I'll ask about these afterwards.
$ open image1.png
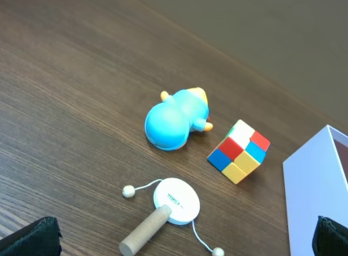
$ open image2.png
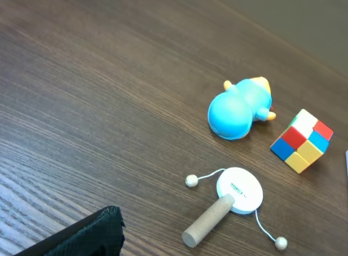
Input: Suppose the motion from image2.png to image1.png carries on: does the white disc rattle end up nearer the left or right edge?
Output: left
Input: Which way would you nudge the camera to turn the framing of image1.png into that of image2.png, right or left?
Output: left
